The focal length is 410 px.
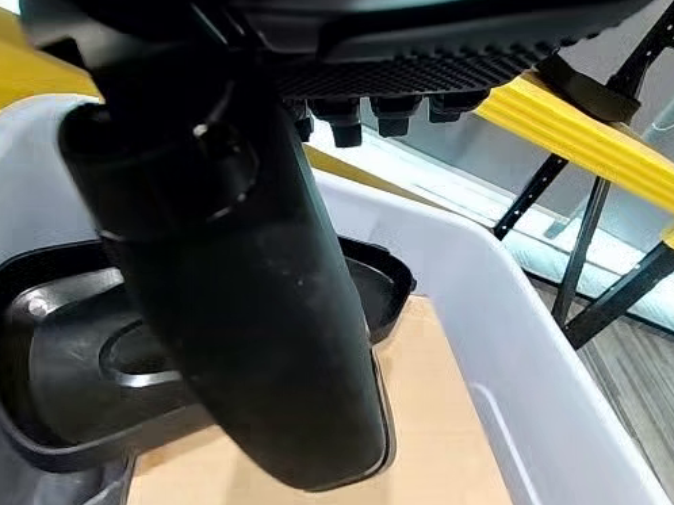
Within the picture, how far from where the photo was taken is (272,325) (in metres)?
0.064

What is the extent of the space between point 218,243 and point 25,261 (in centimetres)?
29.2

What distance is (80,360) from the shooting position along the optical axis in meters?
0.265

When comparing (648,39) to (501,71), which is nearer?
(501,71)

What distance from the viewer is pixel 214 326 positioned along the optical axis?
0.062 metres

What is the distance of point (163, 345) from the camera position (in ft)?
0.222

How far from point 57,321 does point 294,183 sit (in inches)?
11.27

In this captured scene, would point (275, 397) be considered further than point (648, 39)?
No

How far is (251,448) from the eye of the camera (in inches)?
3.12

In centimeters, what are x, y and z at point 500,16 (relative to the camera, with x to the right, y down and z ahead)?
(2.0, -2.8, 4.8)

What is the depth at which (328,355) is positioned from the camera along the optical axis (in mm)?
70

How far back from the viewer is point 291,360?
68mm

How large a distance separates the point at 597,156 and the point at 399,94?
20.59 inches

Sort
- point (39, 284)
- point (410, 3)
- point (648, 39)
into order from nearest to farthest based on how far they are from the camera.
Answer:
point (410, 3), point (39, 284), point (648, 39)

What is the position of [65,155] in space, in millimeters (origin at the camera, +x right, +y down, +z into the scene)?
(-35, -13, 54)

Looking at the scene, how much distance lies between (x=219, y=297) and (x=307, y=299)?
0.044 feet

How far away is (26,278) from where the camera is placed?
0.284m

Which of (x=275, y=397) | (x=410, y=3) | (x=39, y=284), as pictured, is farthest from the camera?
(x=39, y=284)

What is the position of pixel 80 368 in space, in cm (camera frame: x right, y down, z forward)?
(-15.7, 7.1, 26.2)

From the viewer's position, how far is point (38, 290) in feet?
0.948

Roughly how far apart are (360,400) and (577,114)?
0.539 metres

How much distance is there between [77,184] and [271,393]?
0.139 feet
